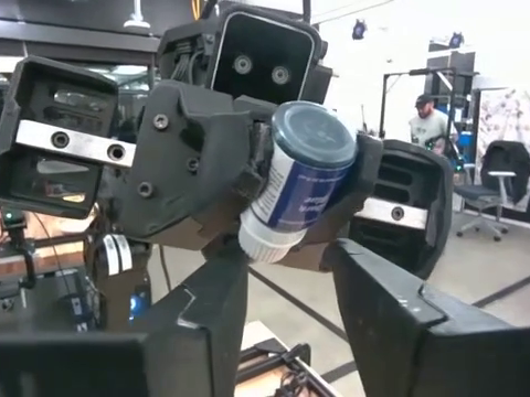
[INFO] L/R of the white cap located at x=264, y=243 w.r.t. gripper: left
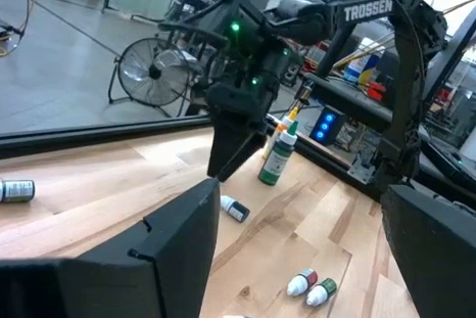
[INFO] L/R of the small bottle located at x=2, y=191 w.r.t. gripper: left
